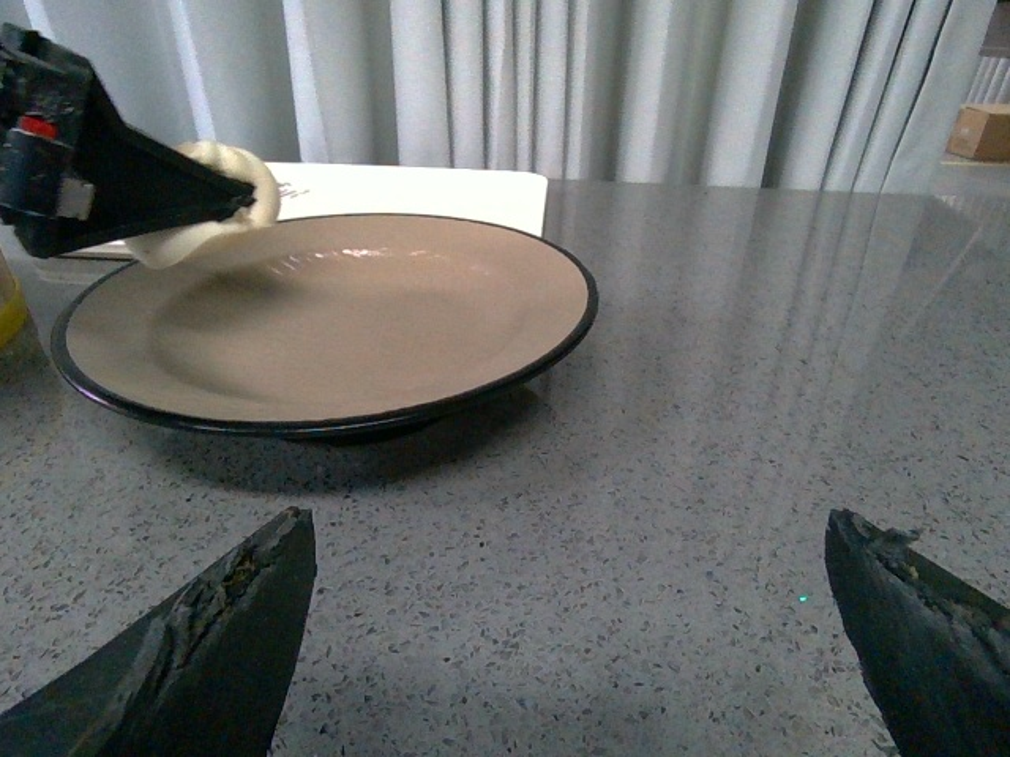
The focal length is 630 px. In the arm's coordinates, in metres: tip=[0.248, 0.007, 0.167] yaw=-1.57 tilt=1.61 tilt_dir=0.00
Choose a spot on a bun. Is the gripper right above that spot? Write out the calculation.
Bun: at (199, 240)
Where the gripper would land: below the picture
Gap right in the picture ~ -0.148 m
Gap up in the picture ~ 0.204 m
Picture right, in the arm's axes = (cos(yaw), sin(yaw)) = (cos(-1.57), sin(-1.57)) = (0.001, -1.000)
Picture up, in the arm's axes = (-sin(yaw), cos(yaw)) = (1.000, 0.001)
Move = gap right * picture right + gap up * picture up = -0.148 * (0.001, -1.000) + 0.204 * (1.000, 0.001) = (0.204, 0.148) m
Goal = tip + move = (0.248, 0.007) + (0.204, 0.148) = (0.452, 0.155) m
Length of the move = sqrt(0.204**2 + 0.148**2) = 0.252 m
Lined up (within 0.02 m)? 0.252 >= 0.02, so no
